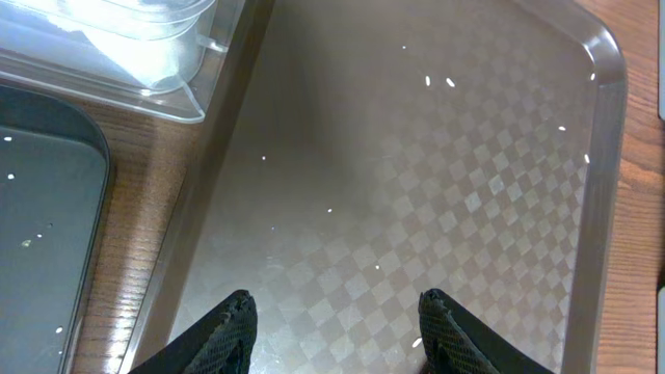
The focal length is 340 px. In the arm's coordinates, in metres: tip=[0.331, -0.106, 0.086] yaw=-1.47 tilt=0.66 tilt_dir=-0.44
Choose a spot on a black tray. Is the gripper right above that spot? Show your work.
Black tray: at (54, 149)
Spot straight below the gripper: (268, 264)
Error right in the image ≈ -0.098 m
Error up in the image ≈ 0.055 m
Image right, in the arm's axes = (cos(yaw), sin(yaw)) = (cos(-1.47), sin(-1.47)) = (0.101, -0.995)
Image up, in the arm's axes = (-sin(yaw), cos(yaw)) = (0.995, 0.101)
Move = error right × image right + error up × image up = -0.098 × (0.101, -0.995) + 0.055 × (0.995, 0.101) = (0.045, 0.103) m
New position = tip + move = (0.331, -0.106) + (0.045, 0.103) = (0.376, -0.003) m
Length of the move = √(0.045² + 0.103²) = 0.112 m
Lined up (within 0.02 m)? 0.112 ≥ 0.02, so no
